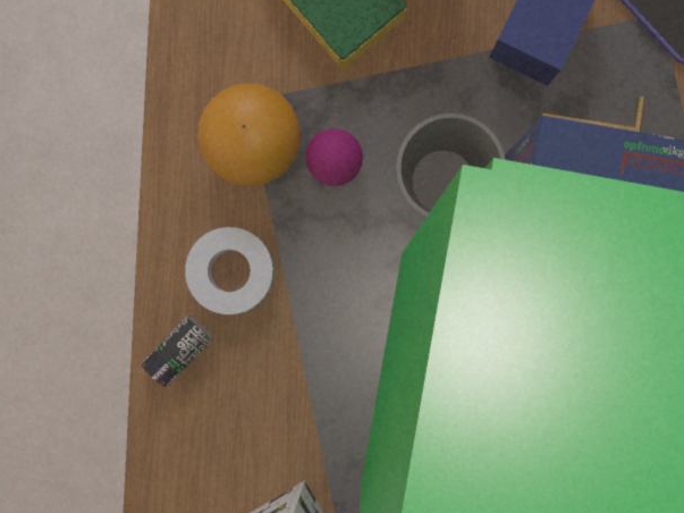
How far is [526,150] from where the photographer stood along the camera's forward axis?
23.87 inches

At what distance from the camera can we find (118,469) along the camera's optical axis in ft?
4.828

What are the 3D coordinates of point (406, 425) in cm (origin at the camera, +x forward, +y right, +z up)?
(32.7, 2.1, -5.5)

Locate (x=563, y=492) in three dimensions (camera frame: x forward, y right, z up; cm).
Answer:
(27.8, 6.2, -6.6)

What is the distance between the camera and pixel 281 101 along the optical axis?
72.4 centimetres

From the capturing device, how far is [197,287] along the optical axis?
752 mm

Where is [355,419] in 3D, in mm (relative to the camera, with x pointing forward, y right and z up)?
(763, 10, -123)

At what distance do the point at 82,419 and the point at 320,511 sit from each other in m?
0.814

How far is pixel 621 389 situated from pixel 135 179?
127.9cm

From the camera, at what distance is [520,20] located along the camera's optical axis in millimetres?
721

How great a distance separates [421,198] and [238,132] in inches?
5.94

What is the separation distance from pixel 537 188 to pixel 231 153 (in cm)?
45.1

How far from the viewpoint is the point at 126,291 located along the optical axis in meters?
1.484

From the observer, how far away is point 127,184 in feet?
4.892

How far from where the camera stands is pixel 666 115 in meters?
0.768

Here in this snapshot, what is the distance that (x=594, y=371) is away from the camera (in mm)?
280
